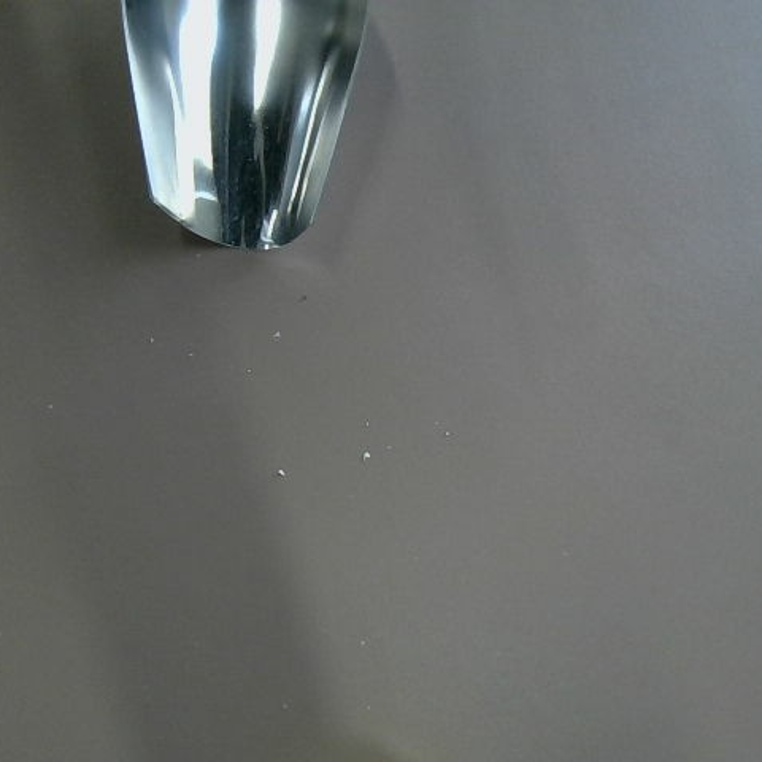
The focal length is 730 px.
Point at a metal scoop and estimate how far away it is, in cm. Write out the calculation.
Position in the image: (240, 80)
Edges: (140, 124), (340, 124)
Span in pixels = 340 - 140 = 200 px
True span ≈ 8.1 cm
Distance from the camera = focal length * true span / span in pixels = 730 * 8.1 / 200 = 29.6 cm
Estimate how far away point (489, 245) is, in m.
0.333
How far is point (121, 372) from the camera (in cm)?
32.8
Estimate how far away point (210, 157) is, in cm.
30.5
